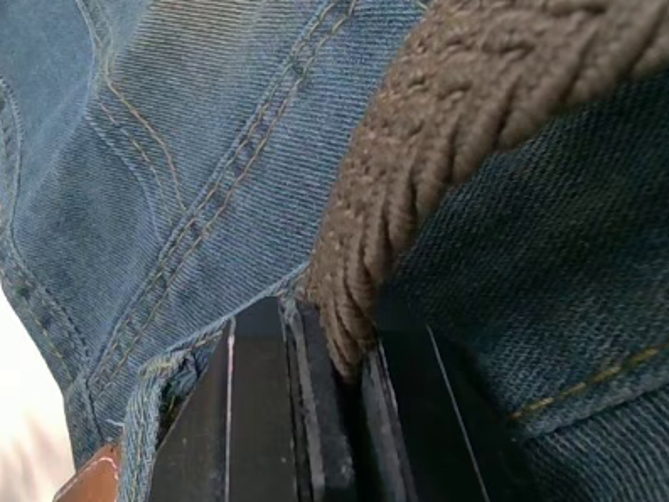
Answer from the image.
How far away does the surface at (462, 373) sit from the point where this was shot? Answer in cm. about 7.5 cm
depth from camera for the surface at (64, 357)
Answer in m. about 0.190 m
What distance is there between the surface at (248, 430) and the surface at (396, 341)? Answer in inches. about 0.9 in
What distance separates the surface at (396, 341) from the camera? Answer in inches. about 3.0 in
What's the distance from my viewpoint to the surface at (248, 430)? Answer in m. about 0.062 m
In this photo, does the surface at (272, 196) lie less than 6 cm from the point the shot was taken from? no
